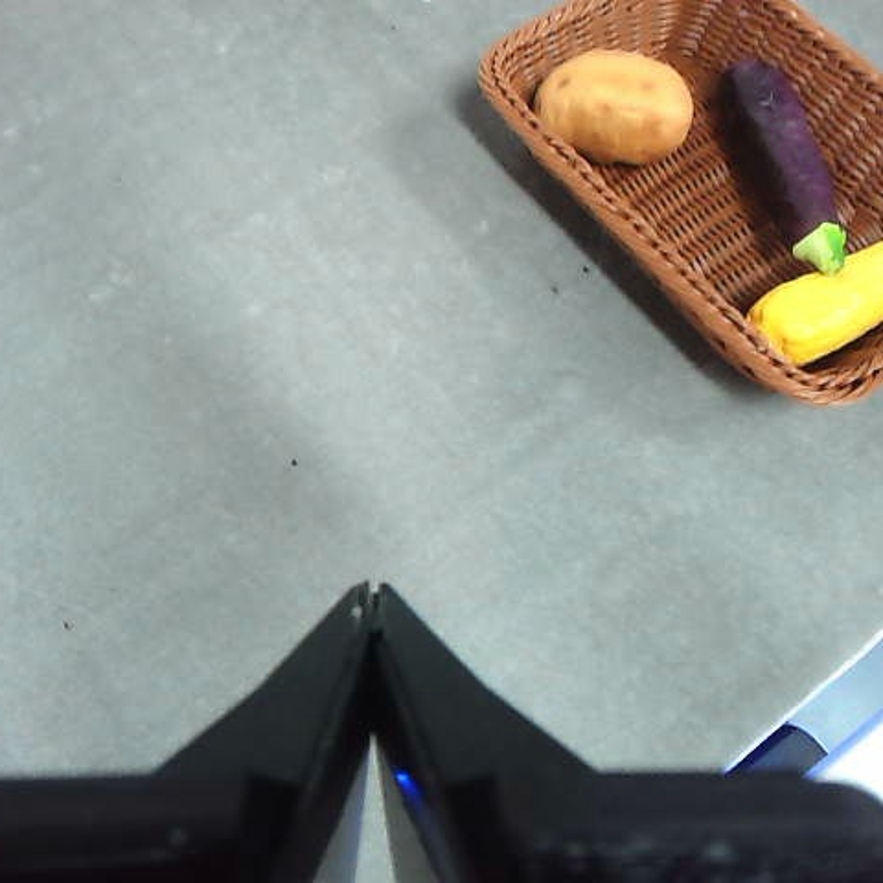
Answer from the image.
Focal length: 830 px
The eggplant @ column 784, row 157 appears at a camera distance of 487 mm.
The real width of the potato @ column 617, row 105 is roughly 66 mm.
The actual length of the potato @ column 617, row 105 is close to 94 mm.
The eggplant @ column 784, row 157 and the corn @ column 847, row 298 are 102 mm apart.
